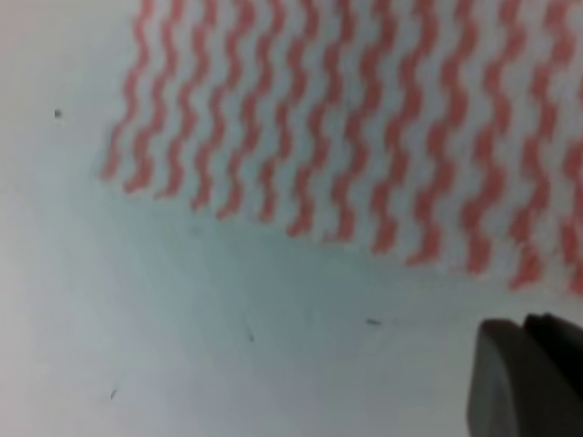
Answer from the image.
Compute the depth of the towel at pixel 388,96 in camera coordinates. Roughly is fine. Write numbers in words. twenty-four centimetres
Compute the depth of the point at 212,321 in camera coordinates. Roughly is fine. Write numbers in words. twenty-six centimetres
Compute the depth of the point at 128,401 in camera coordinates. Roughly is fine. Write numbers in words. twenty-eight centimetres
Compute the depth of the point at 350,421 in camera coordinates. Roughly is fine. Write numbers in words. twenty-four centimetres
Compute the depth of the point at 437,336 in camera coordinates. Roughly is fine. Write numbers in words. twenty-three centimetres
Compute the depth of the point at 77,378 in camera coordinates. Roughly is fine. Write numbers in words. twenty-nine centimetres
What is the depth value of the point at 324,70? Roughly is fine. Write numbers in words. twenty-five centimetres
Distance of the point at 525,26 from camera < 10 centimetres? no
